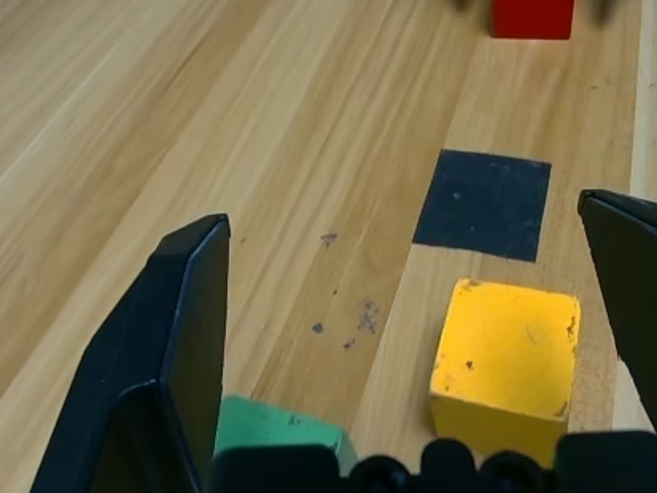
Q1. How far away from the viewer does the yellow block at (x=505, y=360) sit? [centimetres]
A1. Approximately 18.2 centimetres

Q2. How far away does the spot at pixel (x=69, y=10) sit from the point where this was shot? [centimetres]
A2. Approximately 41.1 centimetres

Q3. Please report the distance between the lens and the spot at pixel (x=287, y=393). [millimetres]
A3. Approximately 230 millimetres

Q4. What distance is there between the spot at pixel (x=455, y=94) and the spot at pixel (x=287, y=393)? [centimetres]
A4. Approximately 17.2 centimetres

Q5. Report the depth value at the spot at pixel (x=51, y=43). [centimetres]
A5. Approximately 39.2 centimetres

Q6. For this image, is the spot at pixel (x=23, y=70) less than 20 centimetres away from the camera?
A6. Nope

